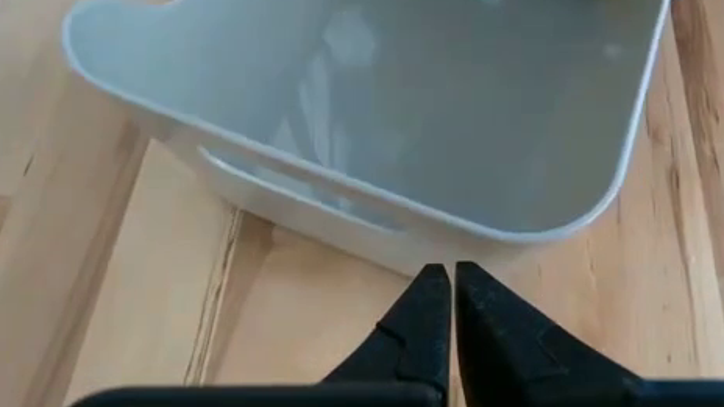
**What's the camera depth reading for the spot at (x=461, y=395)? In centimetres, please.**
16.5 cm

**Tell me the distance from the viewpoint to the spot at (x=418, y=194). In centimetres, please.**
18.6 cm

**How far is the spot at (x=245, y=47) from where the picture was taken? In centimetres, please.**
19.4 cm

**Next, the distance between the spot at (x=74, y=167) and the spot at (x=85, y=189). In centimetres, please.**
1.1 cm

